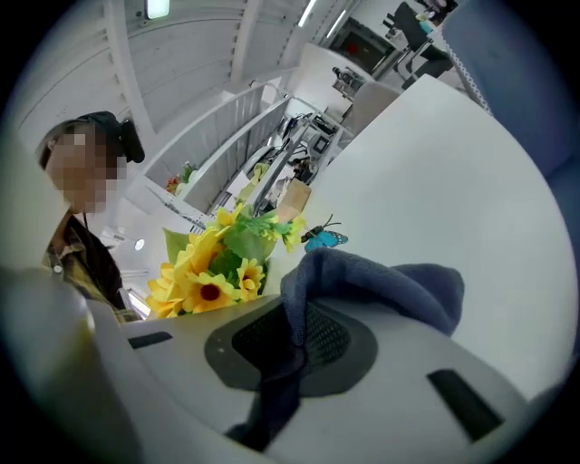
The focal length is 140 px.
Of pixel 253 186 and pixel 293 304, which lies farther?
pixel 253 186

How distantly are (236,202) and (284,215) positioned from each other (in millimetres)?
754

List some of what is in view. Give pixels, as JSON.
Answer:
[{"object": "blue cloth", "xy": [381, 285]}]

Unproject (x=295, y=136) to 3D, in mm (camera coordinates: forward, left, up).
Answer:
(1200, -12, 904)

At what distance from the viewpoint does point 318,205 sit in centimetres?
37.5

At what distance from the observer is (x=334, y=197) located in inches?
11.92

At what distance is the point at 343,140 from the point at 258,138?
4.131ft

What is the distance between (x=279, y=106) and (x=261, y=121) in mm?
410

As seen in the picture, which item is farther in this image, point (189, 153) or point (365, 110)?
point (189, 153)

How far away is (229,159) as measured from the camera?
116.3 cm

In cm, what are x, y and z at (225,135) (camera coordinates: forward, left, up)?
(146.1, 89.9, 120.1)

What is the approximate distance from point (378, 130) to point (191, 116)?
254.2cm

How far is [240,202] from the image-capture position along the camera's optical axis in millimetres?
1105

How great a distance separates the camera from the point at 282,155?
43.08 inches

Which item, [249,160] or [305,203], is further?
[249,160]

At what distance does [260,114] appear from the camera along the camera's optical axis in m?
1.15

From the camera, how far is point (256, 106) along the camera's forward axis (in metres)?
1.65

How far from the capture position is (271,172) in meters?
1.02
